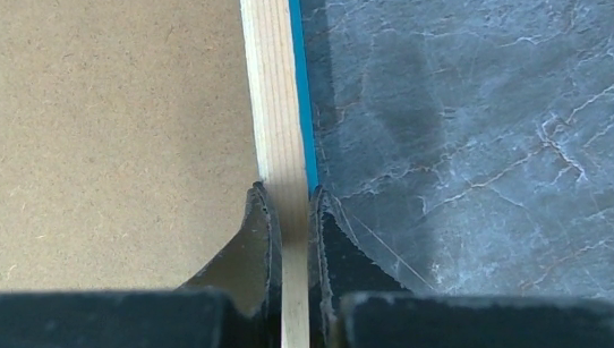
Question: how far away is the surface at (66,81) from the camera in this shot
A rough figure will do.
Answer: 0.17 m.

Question: Looking at this photo, what's the depth of the surface at (173,134)? A rough figure will do.
Answer: 0.16 m.

Question: Between the surface at (310,127) and the surface at (525,44), how far is it? A rough figure will do.
Answer: 0.07 m.

Question: At what distance from the camera does the surface at (113,262) appear? A rough figure will do.
Answer: 0.17 m.

Question: does the surface at (37,0) sit further than 0.093 m away from the lens
Answer: Yep.

Question: What distance separates the surface at (113,262) from the surface at (173,134)? A rough figure will do.
Answer: 0.05 m.

Question: The surface at (310,127) — depth? A rough figure will do.
Answer: 0.15 m.

Question: depth from camera for the surface at (525,44)
A rough figure will do.
Answer: 0.15 m.

